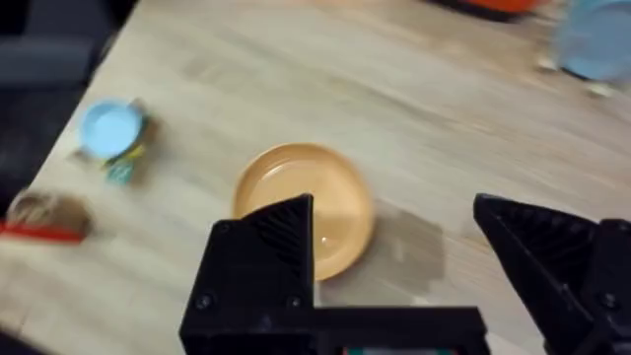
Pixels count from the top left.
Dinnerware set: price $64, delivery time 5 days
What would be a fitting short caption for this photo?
Robot gripper above a tabletop
How long would a straight line from pixel (443, 173) to the plate located at (295, 182) be? I need it in centimeters. A rough figure will do.
20
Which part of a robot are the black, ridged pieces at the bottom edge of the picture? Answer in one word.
Gripper
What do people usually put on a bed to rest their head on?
A pillow
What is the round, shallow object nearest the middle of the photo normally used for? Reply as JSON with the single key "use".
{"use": "serving or holding food"}
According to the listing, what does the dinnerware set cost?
The dinnerware set costs $64.
